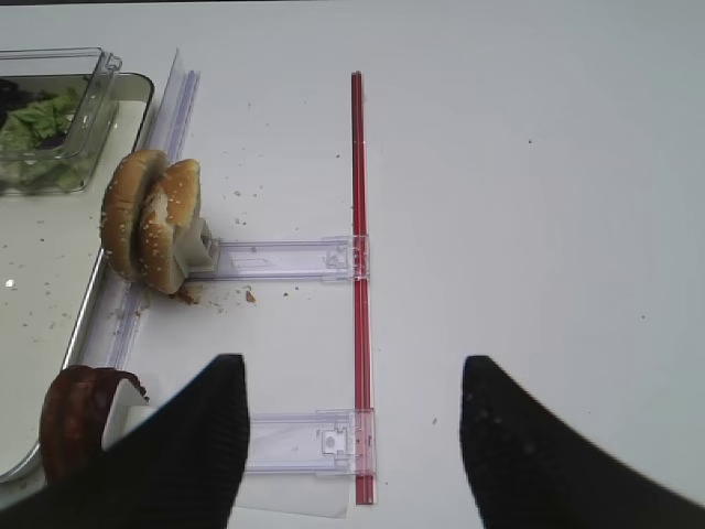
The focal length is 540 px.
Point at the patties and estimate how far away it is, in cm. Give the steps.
Position in the image: (77, 413)
Opposite edges: (45, 399), (102, 436)
Apparent span = √((102 - 45)² + (436 - 399)²) = 68 px
Actual span ≈ 3.5 cm
Depth = focal length × actual span / apparent span = 540 × 3.5 / 68 = 27.8 cm
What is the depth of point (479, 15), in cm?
59.5
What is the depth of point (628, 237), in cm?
41.6
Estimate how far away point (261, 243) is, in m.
0.416
